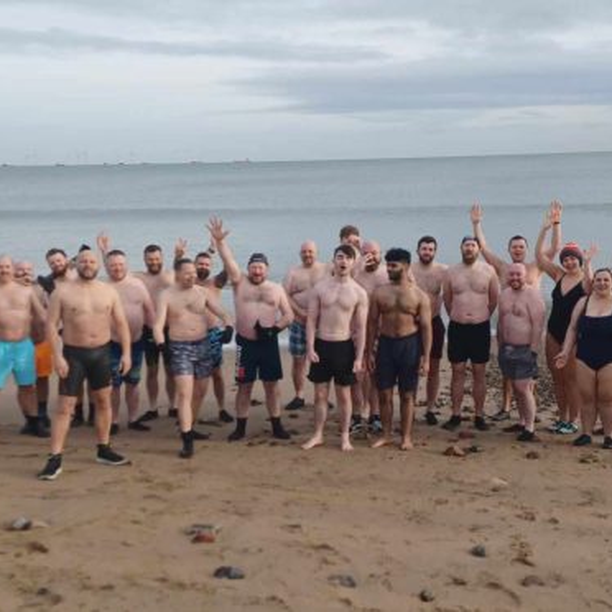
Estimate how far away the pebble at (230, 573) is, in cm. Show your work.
Endpoints: (212, 573), (244, 573)
Real span: about 21.5 cm
Apparent span = 244 - 212 = 32 px
Focal length: about 810 px
Depth = focal length * real span / apparent span = 810 * 21.5 / 32 = 544.2 cm
